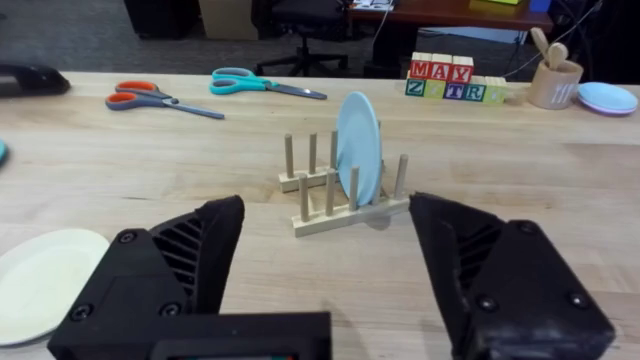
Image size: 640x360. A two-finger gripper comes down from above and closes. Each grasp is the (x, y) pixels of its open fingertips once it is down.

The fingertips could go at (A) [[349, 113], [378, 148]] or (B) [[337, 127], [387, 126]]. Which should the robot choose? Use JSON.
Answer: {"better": "B", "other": "too_narrow"}

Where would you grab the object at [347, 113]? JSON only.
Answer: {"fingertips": [[289, 209], [318, 193]]}

